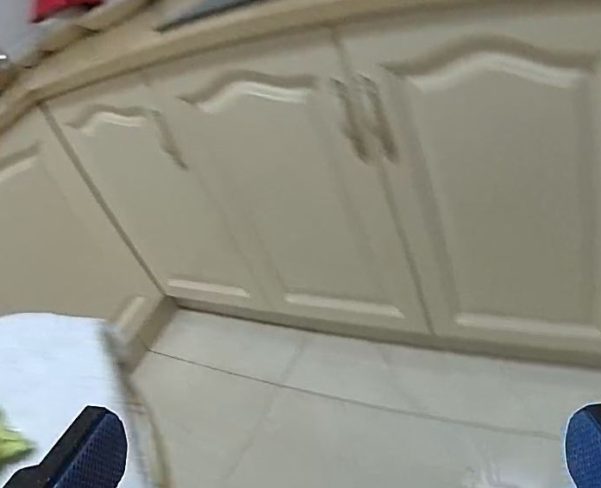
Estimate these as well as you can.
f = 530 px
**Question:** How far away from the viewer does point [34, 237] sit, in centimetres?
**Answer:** 113.8

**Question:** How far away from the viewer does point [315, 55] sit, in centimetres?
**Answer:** 73.5

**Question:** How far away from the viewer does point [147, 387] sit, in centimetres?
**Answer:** 136.9

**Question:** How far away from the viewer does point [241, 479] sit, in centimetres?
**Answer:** 106.2

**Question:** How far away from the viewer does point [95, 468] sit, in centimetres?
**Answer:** 10.1

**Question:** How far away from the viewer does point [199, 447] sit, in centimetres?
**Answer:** 116.1

